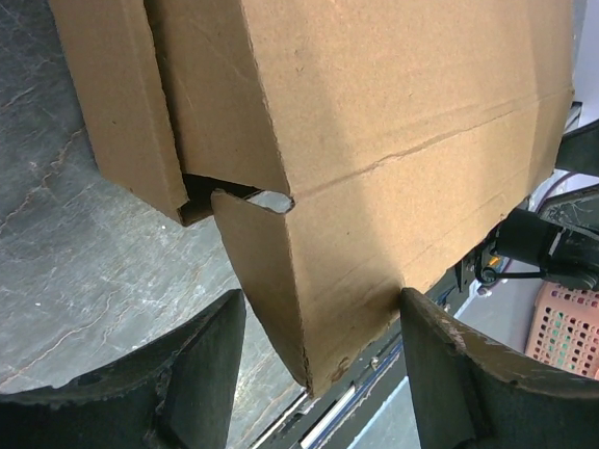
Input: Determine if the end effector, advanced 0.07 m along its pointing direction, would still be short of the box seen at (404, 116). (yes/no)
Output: No
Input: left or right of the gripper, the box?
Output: Right
